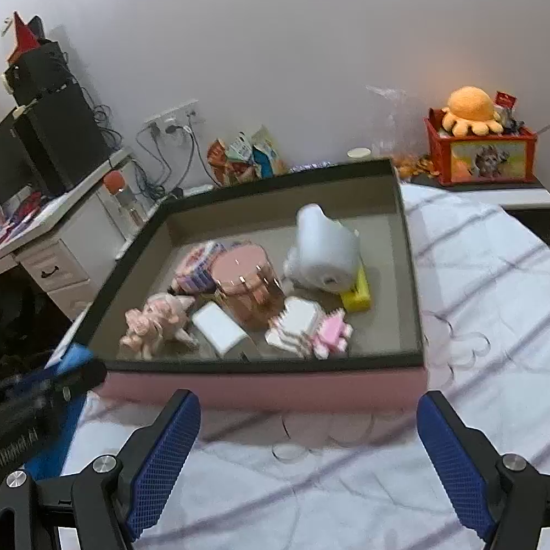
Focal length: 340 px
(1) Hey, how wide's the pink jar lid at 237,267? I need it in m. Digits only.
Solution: 0.043
